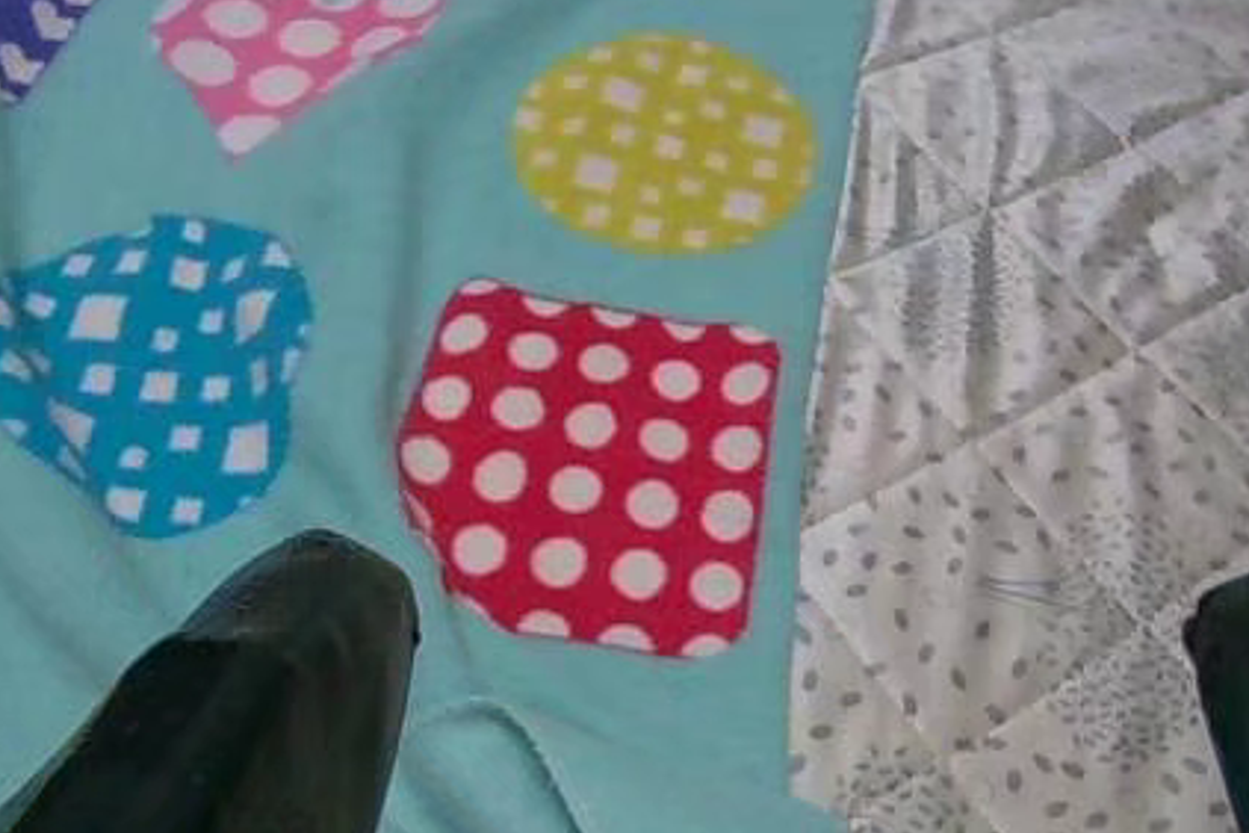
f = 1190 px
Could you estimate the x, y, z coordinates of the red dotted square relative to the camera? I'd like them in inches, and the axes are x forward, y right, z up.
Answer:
(17.7, -1.9, 1.6)
